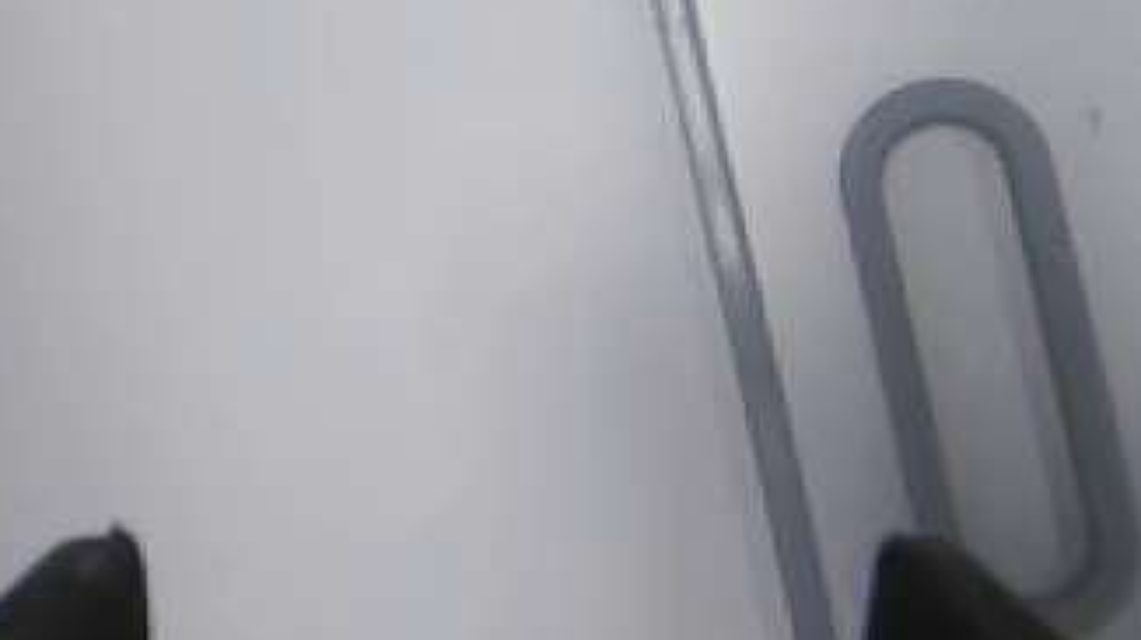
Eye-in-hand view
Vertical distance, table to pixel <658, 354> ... 0.00 m.
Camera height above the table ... 0.35 m.
